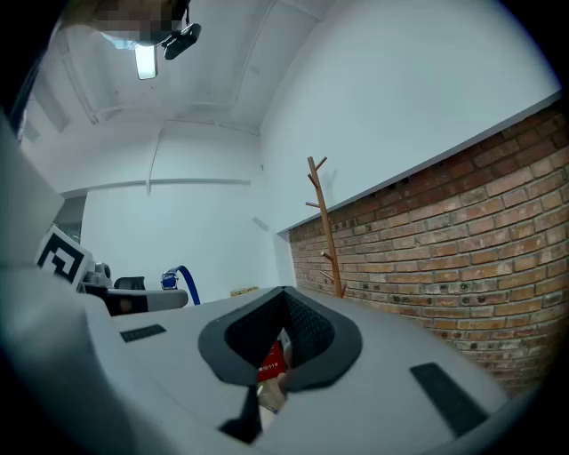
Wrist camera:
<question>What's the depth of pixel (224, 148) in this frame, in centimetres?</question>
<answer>Approx. 157.4 centimetres.</answer>
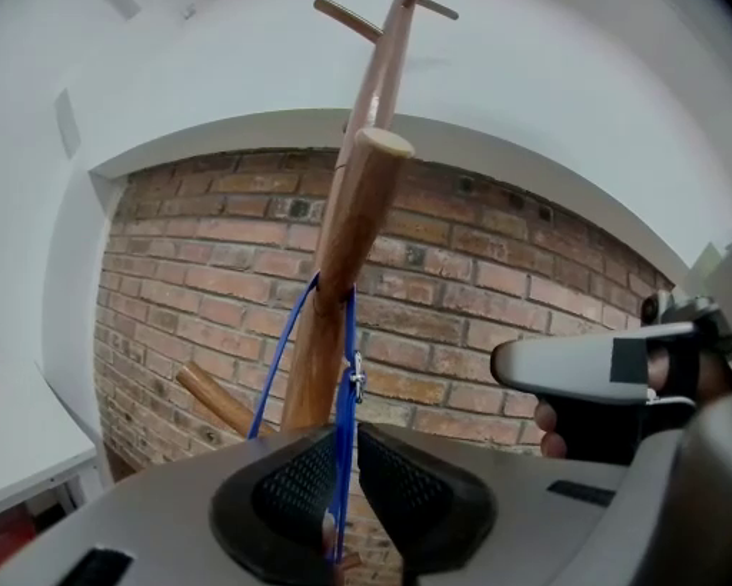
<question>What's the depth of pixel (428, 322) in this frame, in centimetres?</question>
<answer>Approx. 37.7 centimetres.</answer>
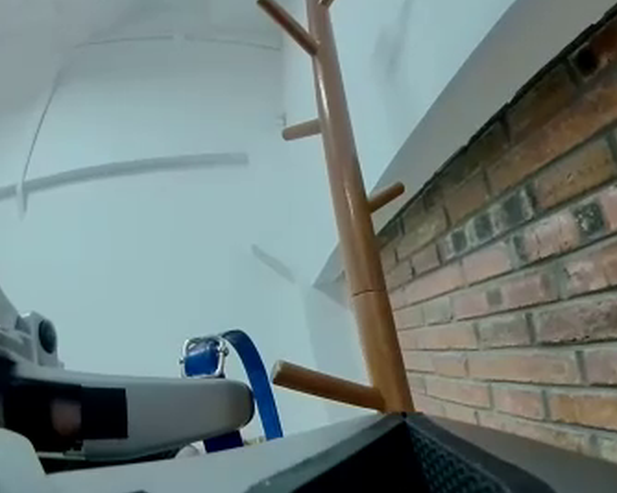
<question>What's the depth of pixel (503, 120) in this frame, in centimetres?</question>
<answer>Approx. 32.6 centimetres.</answer>
